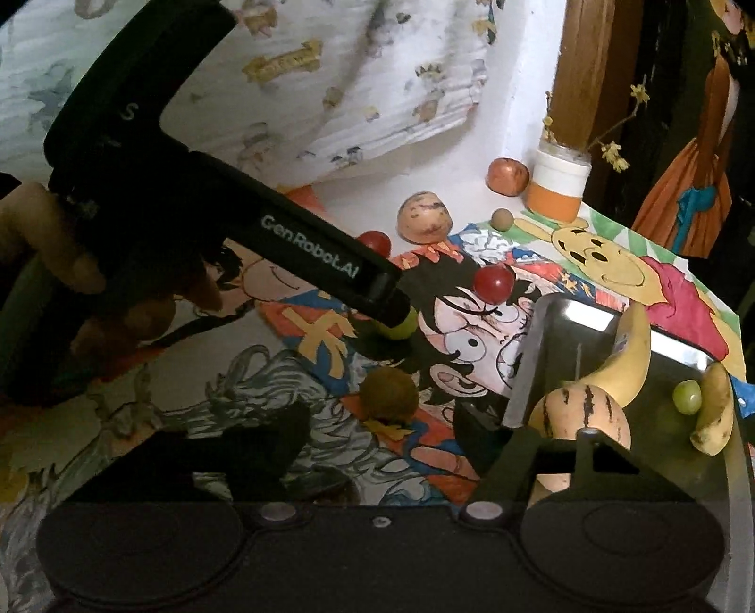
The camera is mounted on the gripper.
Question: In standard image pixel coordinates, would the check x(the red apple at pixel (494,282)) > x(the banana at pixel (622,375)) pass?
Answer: No

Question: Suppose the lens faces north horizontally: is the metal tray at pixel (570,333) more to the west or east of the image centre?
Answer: East

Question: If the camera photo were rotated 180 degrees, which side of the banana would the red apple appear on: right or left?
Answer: Right

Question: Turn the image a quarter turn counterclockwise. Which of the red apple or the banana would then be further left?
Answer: The red apple

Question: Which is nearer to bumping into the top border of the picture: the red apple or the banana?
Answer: The red apple

